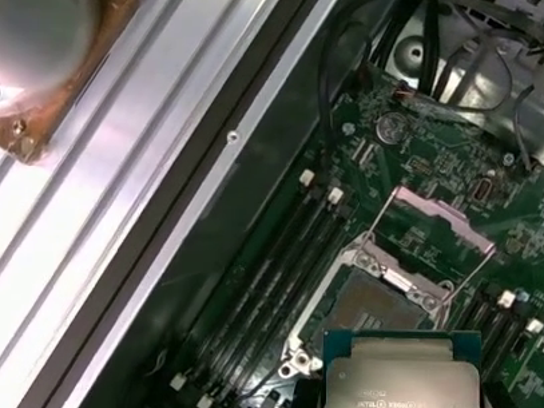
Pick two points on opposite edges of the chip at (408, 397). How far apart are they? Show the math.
Physical size ≈ 4.4 cm
Opposite edges: (322, 397), (481, 397)
Size in the image = 481 − 322 = 159 px
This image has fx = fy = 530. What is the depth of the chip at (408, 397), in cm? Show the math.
Distance from the camera = focal length × physical size / size in the image = 530 × 4.4 / 159 = 14.7 cm
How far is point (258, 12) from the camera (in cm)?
38.0
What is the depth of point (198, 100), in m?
0.38
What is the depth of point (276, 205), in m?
0.33
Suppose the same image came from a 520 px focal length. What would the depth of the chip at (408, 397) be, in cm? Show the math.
Distance from the camera = focal length × physical size / size in the image = 520 × 4.4 / 159 = 14.4 cm
